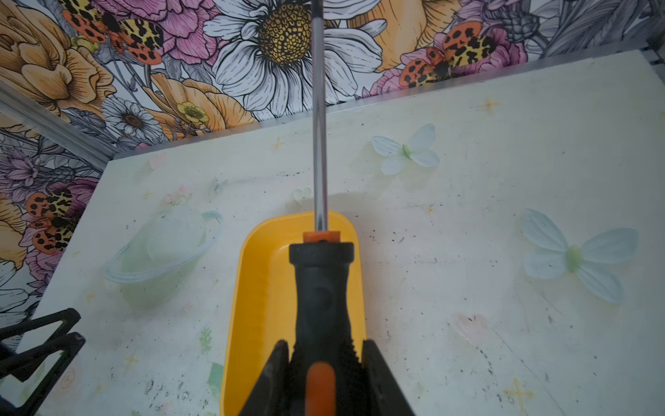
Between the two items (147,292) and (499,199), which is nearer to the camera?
(499,199)

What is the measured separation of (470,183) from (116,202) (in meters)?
0.74

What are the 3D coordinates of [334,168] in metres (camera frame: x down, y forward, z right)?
(-0.081, 0.409, 0.013)

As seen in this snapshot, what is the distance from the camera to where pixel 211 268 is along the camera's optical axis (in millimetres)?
402

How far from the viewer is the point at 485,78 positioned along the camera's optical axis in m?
0.40

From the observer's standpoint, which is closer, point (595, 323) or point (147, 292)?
point (595, 323)

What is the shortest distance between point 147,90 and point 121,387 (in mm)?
518

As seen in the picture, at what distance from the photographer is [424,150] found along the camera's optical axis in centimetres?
37.2

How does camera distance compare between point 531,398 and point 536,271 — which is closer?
point 531,398

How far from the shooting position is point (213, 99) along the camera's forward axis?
50.2cm

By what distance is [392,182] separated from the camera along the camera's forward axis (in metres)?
0.37

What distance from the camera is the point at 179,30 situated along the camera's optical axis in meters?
0.39

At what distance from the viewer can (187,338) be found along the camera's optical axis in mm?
363

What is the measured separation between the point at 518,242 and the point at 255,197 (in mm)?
405

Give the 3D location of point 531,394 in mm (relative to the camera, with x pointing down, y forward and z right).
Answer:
(165, 232, 206)

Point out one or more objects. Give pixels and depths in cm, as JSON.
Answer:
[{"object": "screwdriver", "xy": [321, 288], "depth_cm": 8.2}]

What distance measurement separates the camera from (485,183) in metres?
0.33

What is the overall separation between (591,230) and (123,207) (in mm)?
825
